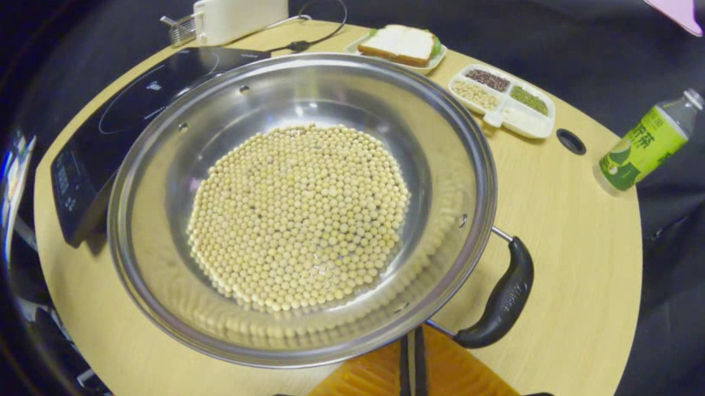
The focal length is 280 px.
How much distance separates the camera from the surface at column 630, row 168? Answer: about 8.1 inches
In this picture, how far from the camera is the divided dish at column 504, row 99? Answer: about 12.6 inches
Find the depth of the steel pot at column 456, row 122. Answer: about 7.0 inches
Estimate depth: the plate at column 437, row 59. Answer: about 15.0 inches
I'm checking: the surface at column 556, row 108 further than 10 inches from the camera? Yes or no? Answer: yes
Need depth of the surface at column 591, row 52 from the camera. Answer: about 12.8 inches
